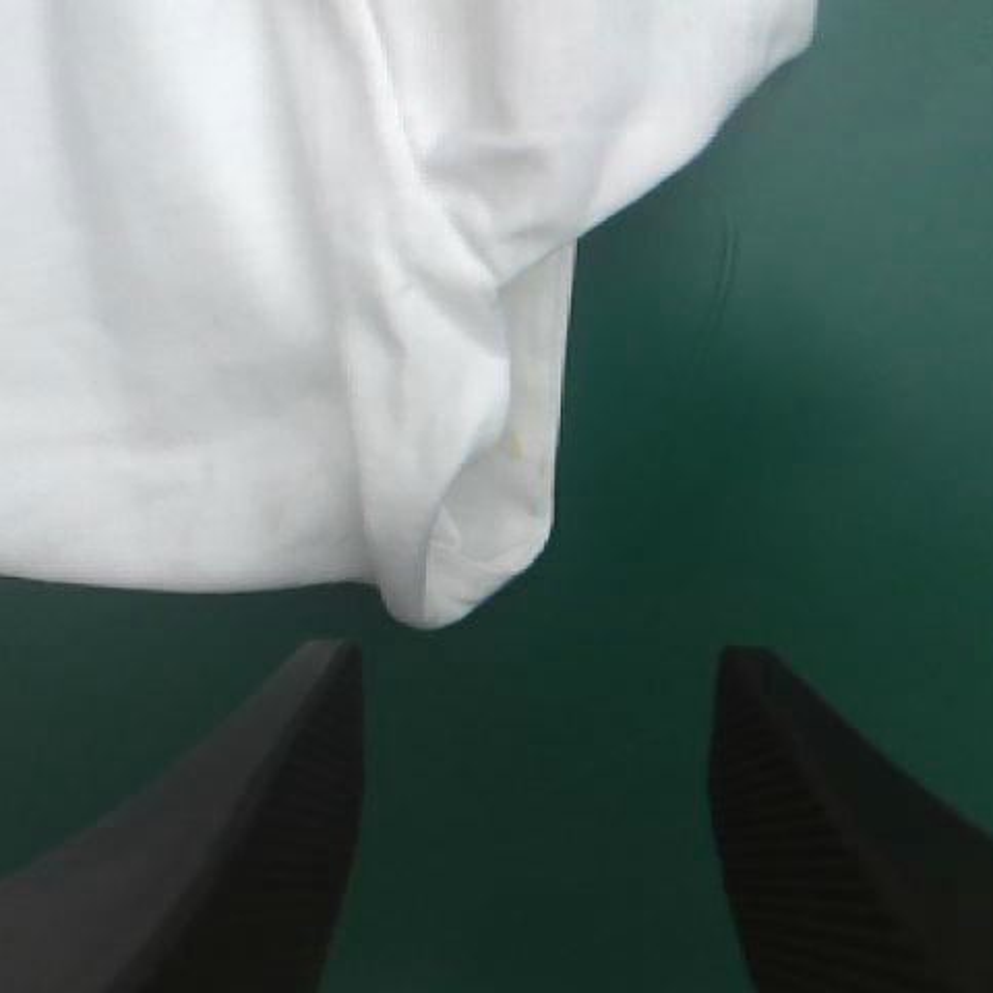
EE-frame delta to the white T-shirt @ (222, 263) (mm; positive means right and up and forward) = -48, 44, 55
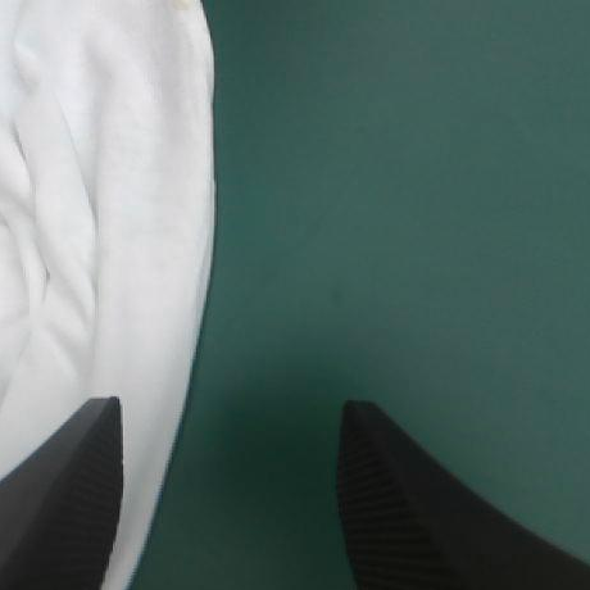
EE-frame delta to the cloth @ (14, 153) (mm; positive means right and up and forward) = -73, 36, 116
